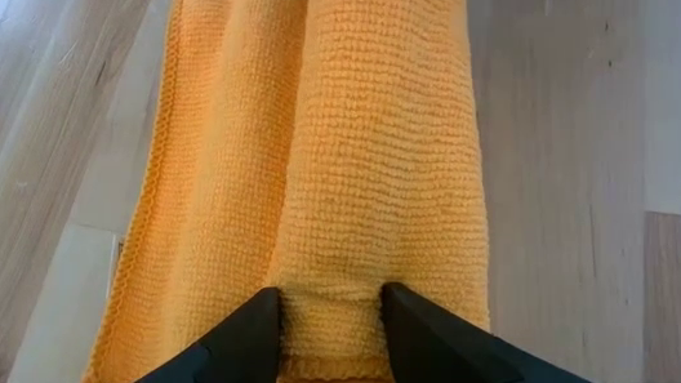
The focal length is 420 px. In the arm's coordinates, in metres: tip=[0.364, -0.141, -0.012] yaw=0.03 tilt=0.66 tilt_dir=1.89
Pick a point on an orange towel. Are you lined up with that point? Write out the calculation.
Orange towel: pixel (314, 196)
Going straight down, the gripper lands at: (328, 305)
Gap right in the image ≈ 0.000 m
Gap up in the image ≈ 0.025 m
Image right, in the arm's axes = (cos(yaw), sin(yaw)) = (cos(0.03), sin(0.03)) = (1.000, 0.030)
Image up, in the arm's axes = (-sin(yaw), cos(yaw)) = (-0.030, 1.000)
Move = gap right × image right + gap up × image up = 0.000 × (1.000, 0.030) + 0.025 × (-0.030, 1.000) = (-0.001, 0.025) m
Target = tip + move = (0.364, -0.141) + (-0.001, 0.025) = (0.363, -0.116) m
Length of the move = √((-0.001)² + 0.025²) = 0.025 m
Lined up (within 0.02 m)? 0.025 ≥ 0.02, so no
